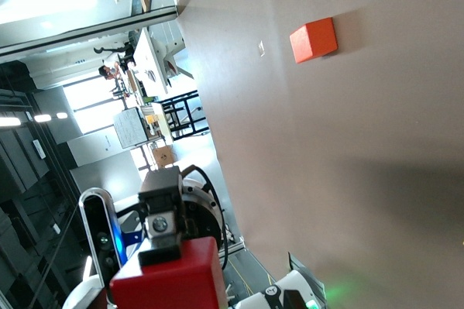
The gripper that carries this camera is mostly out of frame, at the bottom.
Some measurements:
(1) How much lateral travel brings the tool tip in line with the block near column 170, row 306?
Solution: The lateral offset of the block near column 170, row 306 from the gripper fingertips is 0.015m left.
